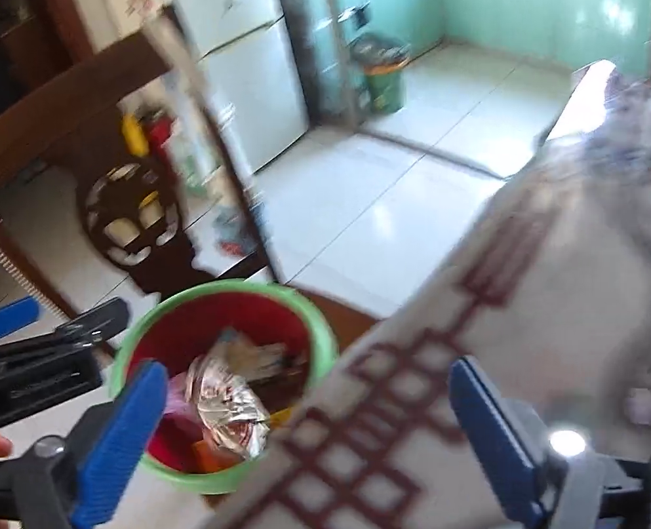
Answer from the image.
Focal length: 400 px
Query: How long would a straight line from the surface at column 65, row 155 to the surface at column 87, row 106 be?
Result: about 7.4 centimeters
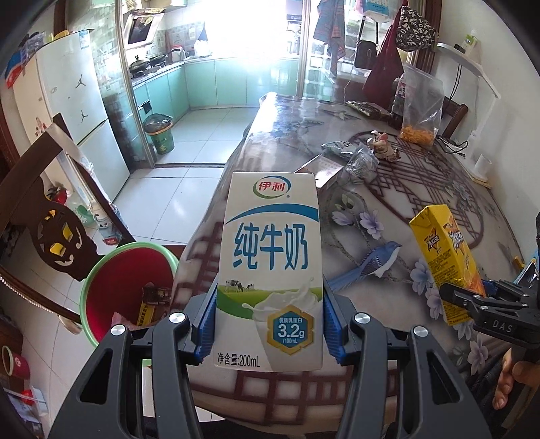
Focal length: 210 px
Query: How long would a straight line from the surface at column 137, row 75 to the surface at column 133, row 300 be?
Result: about 233.4 centimeters
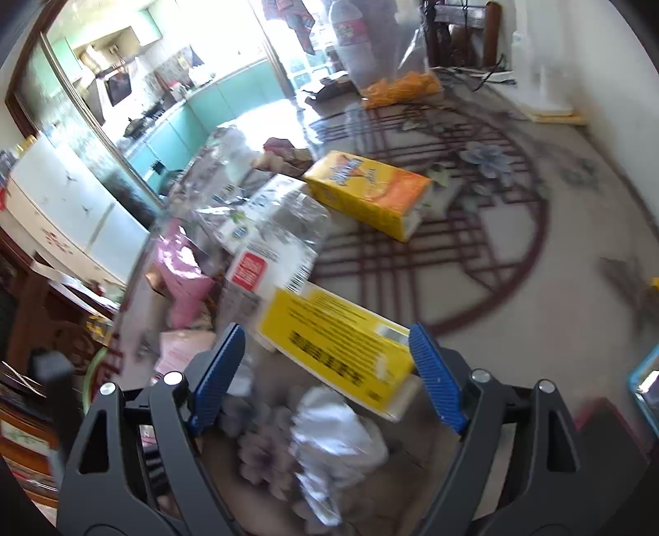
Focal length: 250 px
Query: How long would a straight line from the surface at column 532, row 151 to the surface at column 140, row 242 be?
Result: about 212.9 centimeters
